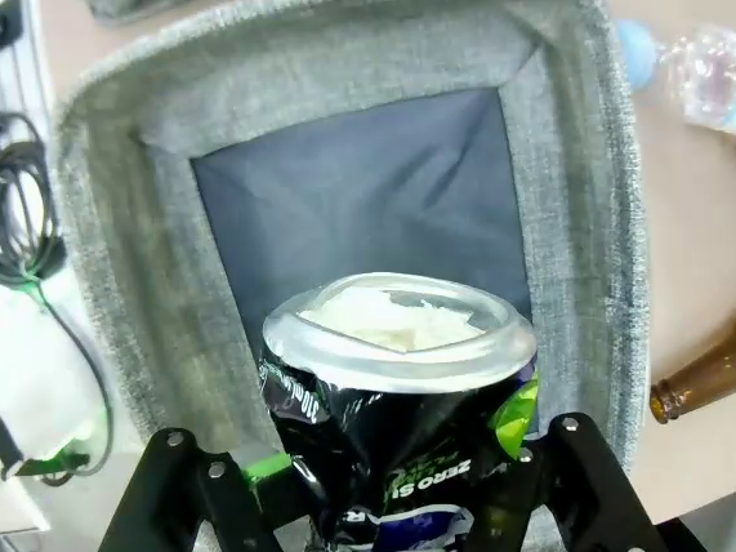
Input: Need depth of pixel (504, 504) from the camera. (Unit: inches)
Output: approximately 3.2 in
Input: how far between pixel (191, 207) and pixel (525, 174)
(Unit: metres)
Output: approximately 0.173 m
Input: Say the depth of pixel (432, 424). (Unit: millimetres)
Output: approximately 92 mm
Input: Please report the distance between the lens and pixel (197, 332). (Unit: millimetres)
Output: approximately 255 mm
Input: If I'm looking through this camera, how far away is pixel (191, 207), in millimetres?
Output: approximately 234 mm
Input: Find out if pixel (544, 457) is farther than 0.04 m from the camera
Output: yes
